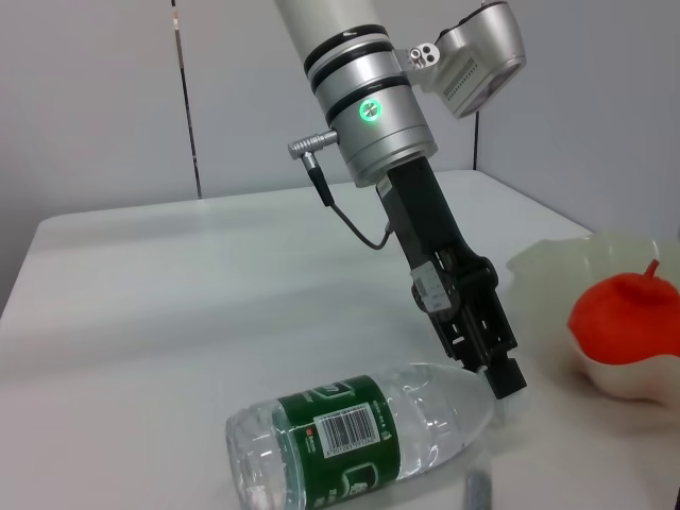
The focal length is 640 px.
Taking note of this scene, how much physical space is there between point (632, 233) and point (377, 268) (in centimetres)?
26.2

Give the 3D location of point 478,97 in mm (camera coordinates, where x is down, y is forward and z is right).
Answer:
(-101, 411, 83)

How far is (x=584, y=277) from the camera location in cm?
54.4

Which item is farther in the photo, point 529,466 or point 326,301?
point 326,301

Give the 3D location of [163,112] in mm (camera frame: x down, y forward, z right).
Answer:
(-183, 817, -233)

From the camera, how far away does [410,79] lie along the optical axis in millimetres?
397

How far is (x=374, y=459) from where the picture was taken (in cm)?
33.6

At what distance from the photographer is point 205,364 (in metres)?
0.495

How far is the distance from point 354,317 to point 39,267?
35.0cm

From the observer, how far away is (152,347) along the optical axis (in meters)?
0.521

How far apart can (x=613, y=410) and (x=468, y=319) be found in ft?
0.445

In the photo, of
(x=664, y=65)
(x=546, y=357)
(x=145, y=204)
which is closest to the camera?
(x=546, y=357)

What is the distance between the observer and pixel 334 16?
0.365 metres

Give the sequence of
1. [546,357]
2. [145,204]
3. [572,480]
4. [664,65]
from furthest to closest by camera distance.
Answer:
[145,204] > [664,65] > [546,357] > [572,480]

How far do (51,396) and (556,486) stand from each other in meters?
0.345

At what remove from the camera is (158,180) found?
33.48 inches

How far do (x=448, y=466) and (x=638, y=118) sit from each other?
41.9 centimetres

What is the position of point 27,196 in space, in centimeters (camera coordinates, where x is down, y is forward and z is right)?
(-7.6, 81.3, -40.1)

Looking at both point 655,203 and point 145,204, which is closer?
point 655,203

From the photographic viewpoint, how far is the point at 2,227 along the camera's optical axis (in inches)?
32.29

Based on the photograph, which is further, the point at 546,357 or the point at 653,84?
the point at 653,84

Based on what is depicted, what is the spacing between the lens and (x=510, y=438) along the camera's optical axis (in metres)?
0.406

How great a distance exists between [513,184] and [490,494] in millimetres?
587
